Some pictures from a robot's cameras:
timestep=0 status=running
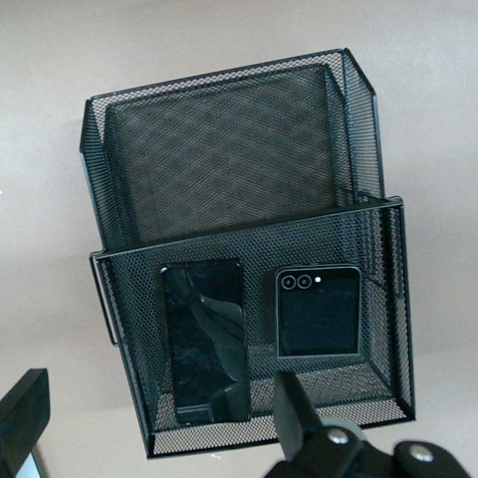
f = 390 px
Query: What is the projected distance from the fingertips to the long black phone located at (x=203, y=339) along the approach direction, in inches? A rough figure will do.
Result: 7 in in the pointing direction.
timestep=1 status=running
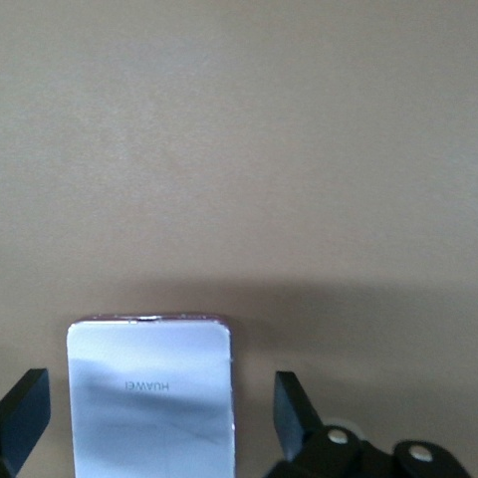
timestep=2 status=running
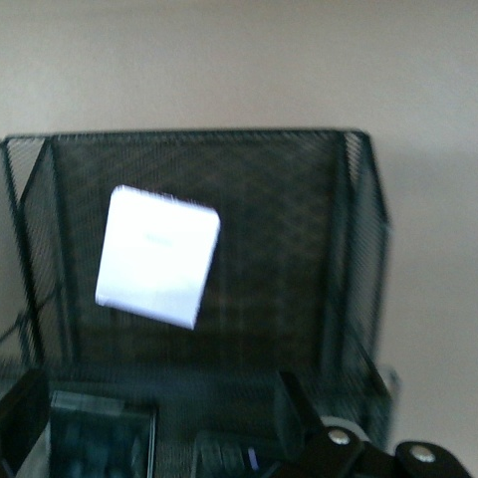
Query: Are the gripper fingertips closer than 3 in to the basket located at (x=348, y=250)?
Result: No.
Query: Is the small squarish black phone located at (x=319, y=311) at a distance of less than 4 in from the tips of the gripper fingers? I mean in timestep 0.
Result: No.
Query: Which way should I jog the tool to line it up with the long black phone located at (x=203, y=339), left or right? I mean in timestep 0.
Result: Hmm, right.
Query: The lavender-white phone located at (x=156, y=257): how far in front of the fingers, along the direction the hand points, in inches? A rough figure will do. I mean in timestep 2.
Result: 4 in along the approach axis.
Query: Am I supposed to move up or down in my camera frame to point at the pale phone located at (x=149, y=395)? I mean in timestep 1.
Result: Down, in the camera frame.
